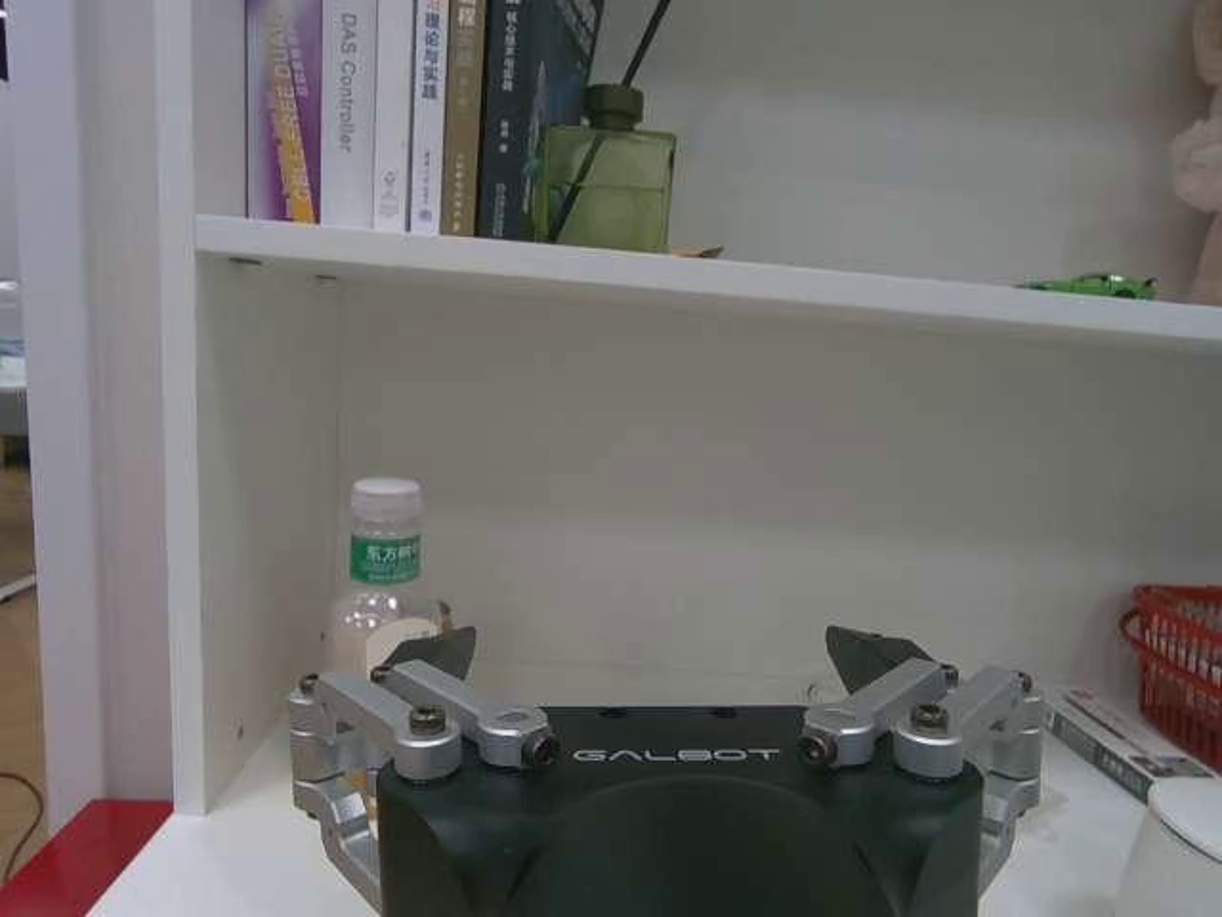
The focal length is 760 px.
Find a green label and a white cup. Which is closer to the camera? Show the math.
Green label: at (379, 558), depth: about 43.9 cm
White cup: at (1173, 874), depth: about 35.3 cm
Depths: 35.3 < 43.9
Closer: white cup
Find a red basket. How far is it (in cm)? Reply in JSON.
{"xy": [1173, 629], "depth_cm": 62.2}
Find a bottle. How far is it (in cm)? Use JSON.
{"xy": [608, 170], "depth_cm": 49.9}
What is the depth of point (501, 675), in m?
0.66
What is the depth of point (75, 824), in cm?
65.4
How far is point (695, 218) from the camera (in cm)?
62.7
